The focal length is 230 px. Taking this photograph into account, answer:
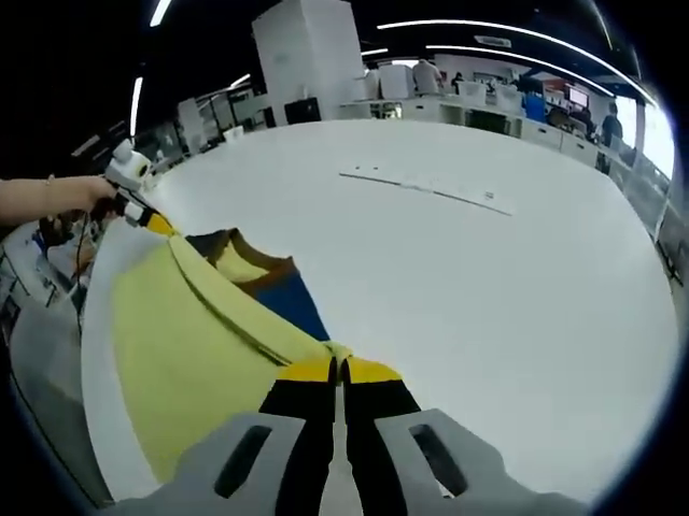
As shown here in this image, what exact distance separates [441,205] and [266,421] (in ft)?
0.938

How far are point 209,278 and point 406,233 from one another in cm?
21.0

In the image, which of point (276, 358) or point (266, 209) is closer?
point (276, 358)

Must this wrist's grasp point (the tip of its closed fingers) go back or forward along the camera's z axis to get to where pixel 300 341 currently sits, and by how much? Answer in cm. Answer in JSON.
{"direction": "forward", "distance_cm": 2.0}

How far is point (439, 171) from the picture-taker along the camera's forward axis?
1.132ft

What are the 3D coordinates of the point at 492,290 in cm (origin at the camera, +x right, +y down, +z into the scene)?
(12.8, 2.7, 16.0)

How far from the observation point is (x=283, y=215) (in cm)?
31.0

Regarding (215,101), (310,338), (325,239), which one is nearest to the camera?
(310,338)

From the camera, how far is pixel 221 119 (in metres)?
4.595

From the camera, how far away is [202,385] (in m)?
0.121

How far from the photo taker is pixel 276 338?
0.146 metres

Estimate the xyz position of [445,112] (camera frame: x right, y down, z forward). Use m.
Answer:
(1.017, -1.423, 1.701)

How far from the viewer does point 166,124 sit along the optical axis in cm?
370.3

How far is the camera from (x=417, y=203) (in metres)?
0.276

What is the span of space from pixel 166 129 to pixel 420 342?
6621 mm

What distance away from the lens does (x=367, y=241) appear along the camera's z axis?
0.774ft

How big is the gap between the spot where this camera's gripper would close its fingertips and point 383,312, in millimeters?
49

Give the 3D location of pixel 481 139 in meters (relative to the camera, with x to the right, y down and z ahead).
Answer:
(0.412, -0.349, 0.502)

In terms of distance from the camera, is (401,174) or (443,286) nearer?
(443,286)

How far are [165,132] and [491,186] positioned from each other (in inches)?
258.84

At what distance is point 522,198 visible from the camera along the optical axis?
25.2 cm

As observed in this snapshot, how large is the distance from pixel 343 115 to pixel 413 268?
113.16 inches

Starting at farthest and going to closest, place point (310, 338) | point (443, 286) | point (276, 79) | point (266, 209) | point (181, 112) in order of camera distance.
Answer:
point (181, 112)
point (276, 79)
point (266, 209)
point (443, 286)
point (310, 338)

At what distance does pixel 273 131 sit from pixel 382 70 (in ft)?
5.085

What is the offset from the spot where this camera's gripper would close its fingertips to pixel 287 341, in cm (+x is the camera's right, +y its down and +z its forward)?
(-4.7, 0.1, 1.8)

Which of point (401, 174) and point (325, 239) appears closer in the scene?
point (325, 239)

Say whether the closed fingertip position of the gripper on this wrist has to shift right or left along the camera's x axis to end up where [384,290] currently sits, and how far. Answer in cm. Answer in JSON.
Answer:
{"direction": "right", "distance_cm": 2.5}
